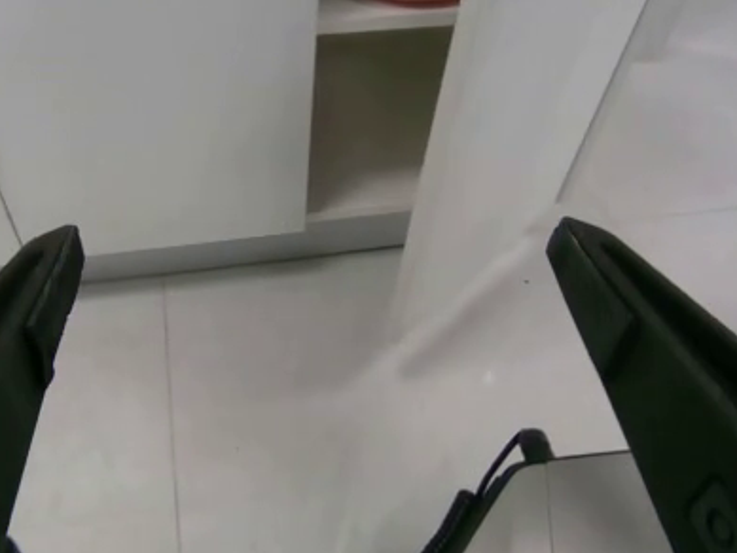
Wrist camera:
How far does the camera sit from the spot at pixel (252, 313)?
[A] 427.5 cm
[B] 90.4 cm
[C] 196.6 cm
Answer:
B
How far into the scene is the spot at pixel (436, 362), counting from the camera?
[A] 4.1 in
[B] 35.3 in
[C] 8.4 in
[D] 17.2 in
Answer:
B
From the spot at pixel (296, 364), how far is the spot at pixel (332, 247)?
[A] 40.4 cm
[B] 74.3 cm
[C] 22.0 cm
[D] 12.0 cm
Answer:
C
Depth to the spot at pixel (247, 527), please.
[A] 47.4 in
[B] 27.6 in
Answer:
B
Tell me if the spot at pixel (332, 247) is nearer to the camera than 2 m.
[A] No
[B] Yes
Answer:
B
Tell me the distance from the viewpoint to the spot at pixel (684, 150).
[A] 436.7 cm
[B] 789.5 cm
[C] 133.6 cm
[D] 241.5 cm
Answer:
C
